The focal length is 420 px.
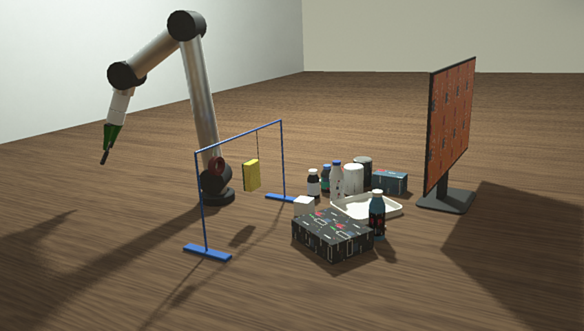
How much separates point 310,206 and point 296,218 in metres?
0.165

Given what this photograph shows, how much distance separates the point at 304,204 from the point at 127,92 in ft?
2.488

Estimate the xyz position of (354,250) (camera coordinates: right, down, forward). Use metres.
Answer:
(0.173, 0.236, 1.170)

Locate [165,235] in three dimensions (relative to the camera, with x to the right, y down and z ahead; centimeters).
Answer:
(-40.4, 22.4, 134.9)

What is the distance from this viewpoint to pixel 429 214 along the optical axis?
1412 millimetres

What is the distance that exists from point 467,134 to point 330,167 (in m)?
0.560

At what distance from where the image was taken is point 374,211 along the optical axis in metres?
1.230

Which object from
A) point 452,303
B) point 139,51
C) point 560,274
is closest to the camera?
point 452,303

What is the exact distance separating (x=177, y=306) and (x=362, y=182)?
84.4 cm

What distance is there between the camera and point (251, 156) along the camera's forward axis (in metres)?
2.147

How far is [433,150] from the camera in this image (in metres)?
1.254

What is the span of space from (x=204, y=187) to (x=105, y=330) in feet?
2.253

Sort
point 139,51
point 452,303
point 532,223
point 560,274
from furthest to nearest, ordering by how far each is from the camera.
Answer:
1. point 139,51
2. point 532,223
3. point 560,274
4. point 452,303

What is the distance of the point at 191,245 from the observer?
125.1cm

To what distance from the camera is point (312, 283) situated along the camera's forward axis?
106.1 cm

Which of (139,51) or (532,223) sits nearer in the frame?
(532,223)

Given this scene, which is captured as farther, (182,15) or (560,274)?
(182,15)

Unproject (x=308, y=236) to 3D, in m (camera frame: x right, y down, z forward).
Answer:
(0.047, 0.203, 1.215)

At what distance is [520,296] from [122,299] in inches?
37.23

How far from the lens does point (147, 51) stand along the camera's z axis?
1.451 meters

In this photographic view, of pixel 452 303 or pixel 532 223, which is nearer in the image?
pixel 452 303

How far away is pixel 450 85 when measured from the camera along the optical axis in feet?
4.344

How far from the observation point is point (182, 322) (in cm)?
94.0
